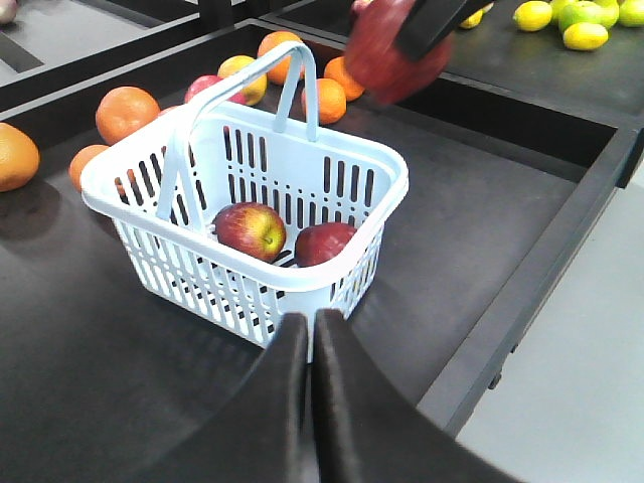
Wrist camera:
Pixel (433, 310) — depth in meters?
0.515 m
Along the viewing direction, how far away is pixel (410, 127) in meters?
0.799 m
Estimate depth: the pale blue-white basket seen at (152, 243). Report lengths in meters.
0.445 m
How far off is the pale blue-white basket seen at (152, 243) from pixel (87, 42) in meters?
0.841 m
I need the actual distance from pixel (410, 127) to pixel (20, 433), not the on-screen one. Report lengths in meters.
0.651 m
What distance separates pixel (87, 42) from the camera in meters?
1.094 m
